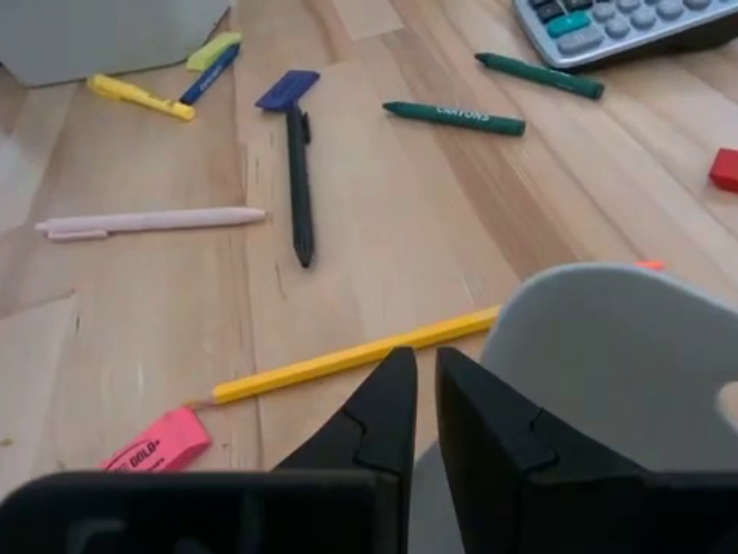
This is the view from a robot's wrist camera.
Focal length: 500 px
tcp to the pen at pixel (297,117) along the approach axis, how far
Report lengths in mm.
231 mm
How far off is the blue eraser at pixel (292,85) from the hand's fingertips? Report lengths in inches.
11.2 in
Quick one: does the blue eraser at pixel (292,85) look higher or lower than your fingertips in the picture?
Higher
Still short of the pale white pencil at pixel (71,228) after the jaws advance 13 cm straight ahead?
Yes
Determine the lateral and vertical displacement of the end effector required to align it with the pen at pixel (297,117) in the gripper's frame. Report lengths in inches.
Left by 2.6 in, then up by 1.7 in
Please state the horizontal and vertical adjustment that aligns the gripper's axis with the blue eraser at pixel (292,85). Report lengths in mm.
Left by 75 mm, then up by 63 mm
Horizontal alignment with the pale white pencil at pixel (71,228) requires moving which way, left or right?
Left
